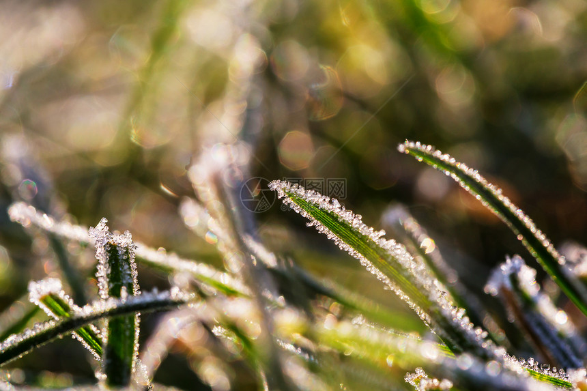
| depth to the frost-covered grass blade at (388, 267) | 0.085 m. |
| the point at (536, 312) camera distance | 0.094 m. |
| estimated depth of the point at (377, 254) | 0.085 m. |
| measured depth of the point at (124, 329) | 0.083 m. |
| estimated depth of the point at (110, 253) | 0.085 m. |
